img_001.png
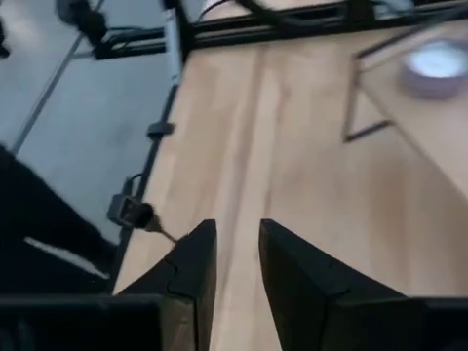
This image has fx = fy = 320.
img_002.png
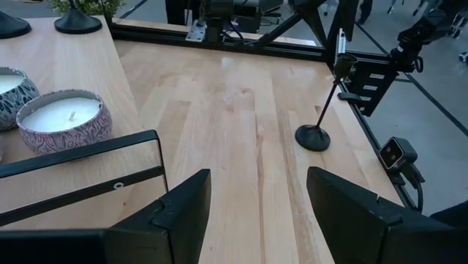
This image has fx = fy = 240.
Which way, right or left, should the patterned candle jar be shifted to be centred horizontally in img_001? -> left
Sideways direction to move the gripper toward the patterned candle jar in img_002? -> left
